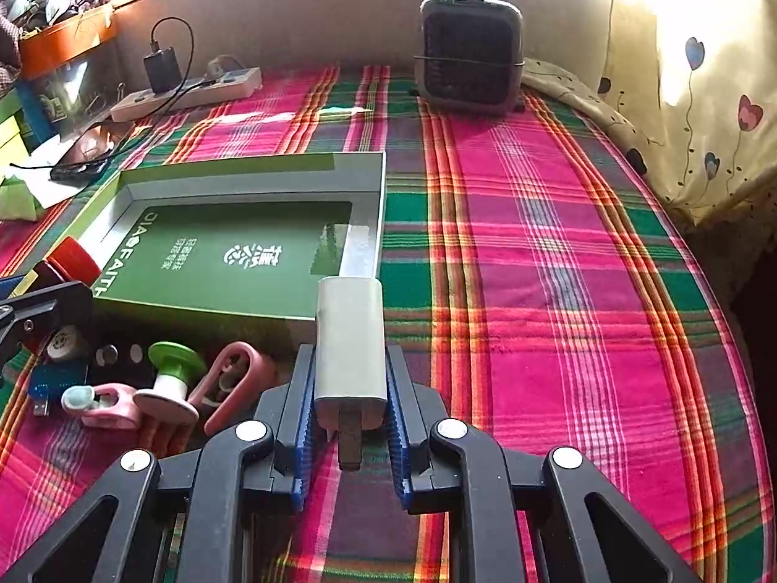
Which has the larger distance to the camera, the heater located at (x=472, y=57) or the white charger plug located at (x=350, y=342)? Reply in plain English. Seen from the camera, of the heater located at (x=472, y=57) and the white charger plug located at (x=350, y=342) the further one is the heater.
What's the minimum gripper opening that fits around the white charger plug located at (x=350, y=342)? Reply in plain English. From the image, the width of the white charger plug located at (x=350, y=342) is estimated at 0.7 inches.
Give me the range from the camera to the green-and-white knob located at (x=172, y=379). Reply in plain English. The photo places the green-and-white knob located at (x=172, y=379) at a depth of 6.4 inches.
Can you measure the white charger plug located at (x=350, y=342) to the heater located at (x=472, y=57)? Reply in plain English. The actual distance between the white charger plug located at (x=350, y=342) and the heater located at (x=472, y=57) is close to 14.3 inches.
